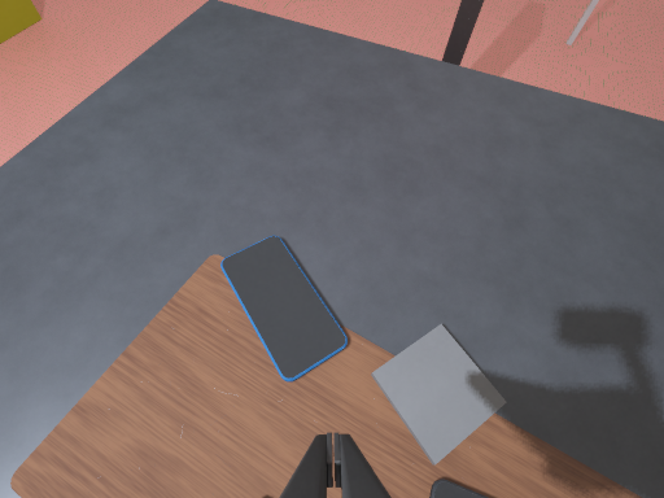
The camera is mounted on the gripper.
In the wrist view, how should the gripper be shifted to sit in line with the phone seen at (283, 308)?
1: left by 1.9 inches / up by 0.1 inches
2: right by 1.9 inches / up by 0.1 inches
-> 1
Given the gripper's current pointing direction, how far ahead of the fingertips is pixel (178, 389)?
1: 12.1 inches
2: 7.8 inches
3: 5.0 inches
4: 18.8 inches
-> 2
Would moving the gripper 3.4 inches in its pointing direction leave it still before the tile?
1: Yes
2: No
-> 1
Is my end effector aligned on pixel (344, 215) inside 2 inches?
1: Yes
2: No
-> 2
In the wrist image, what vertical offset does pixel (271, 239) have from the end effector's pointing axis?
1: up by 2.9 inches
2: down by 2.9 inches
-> 1
